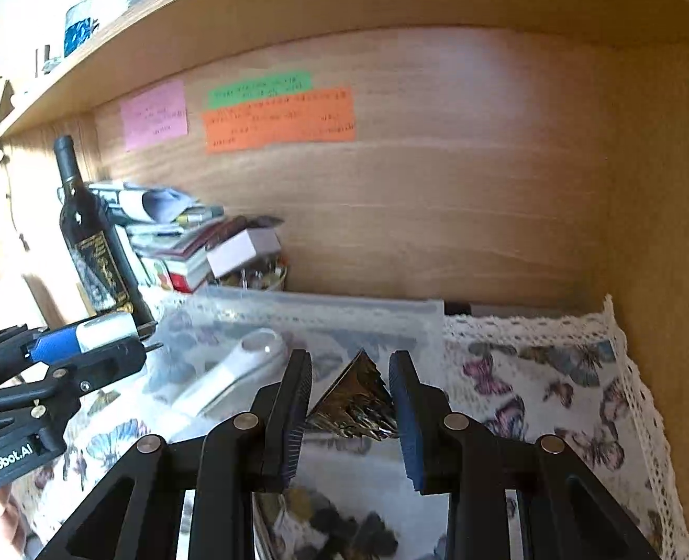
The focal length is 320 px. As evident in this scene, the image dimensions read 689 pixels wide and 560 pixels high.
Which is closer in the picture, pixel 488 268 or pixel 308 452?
pixel 308 452

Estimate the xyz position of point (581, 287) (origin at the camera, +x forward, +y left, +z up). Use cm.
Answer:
(34.6, -31.6, -1.0)

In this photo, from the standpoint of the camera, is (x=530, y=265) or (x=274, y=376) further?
(x=530, y=265)

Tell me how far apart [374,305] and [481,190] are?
0.181 m

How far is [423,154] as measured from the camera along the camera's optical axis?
1.087 feet

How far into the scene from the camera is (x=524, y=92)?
0.259 metres

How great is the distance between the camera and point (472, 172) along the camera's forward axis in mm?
326

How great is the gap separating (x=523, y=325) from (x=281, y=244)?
0.324 metres

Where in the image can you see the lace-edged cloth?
(566, 381)

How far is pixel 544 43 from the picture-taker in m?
0.220

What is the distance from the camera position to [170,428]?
237 millimetres

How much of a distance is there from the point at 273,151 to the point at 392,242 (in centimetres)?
18.8

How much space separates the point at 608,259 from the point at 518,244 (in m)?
0.120

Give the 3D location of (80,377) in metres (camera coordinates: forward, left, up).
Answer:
(0.097, 0.111, -0.040)

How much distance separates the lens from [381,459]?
22.1cm

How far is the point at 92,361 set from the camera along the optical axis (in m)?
0.105

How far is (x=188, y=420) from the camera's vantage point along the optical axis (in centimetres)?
24.3
